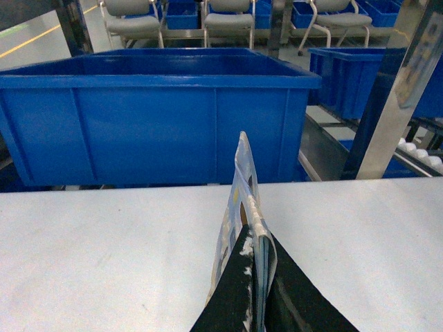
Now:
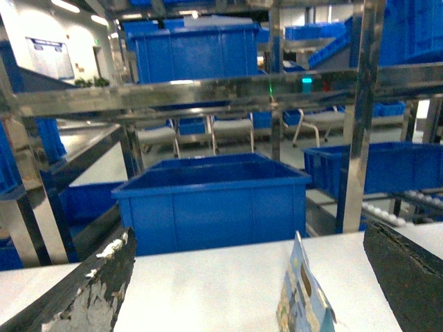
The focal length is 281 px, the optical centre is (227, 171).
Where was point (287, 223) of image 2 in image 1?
[270, 150]
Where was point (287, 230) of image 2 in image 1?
[269, 162]
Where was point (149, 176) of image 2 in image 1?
[79, 63]
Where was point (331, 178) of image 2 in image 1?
[344, 90]
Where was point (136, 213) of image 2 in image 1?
[18, 116]
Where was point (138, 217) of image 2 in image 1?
[23, 123]
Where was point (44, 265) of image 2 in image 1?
out of view
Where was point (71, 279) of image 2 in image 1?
on the gripper
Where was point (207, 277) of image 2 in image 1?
[114, 237]
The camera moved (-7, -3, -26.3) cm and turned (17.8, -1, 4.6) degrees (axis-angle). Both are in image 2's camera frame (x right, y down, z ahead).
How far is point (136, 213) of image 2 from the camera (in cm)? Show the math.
Match in image 1: (18, 116)
Lens distortion: small
Without the rotation = (18, 116) rotated by (-17.8, 1, -4.6) degrees = (26, 221)
Parallax in x = 26 − 136 = -110 px
Pixels from centre = 26 − 227 = -201 px
Depth = (focal length × move right − pixels from centre × move ahead) ÷ parallax = (281 × (-7) − (-201) × (-26.3)) ÷ (-110) = (-1967 − 5286.3) ÷ (-110) = -7253.3 ÷ (-110) = 65.9 cm
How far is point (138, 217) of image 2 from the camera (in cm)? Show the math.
Match in image 1: (23, 123)
Lens distortion: small
Without the rotation = (23, 123) rotated by (-17.8, 1, -4.6) degrees = (30, 227)
Parallax in x = 30 − 138 = -108 px
Pixels from centre = 30 − 227 = -197 px
Depth = (focal length × move right − pixels from centre × move ahead) ÷ parallax = (281 × (-7) − (-197) × (-26.3)) ÷ (-108) = (-1967 − 5181.1) ÷ (-108) = -7148.1 ÷ (-108) = 66.2 cm
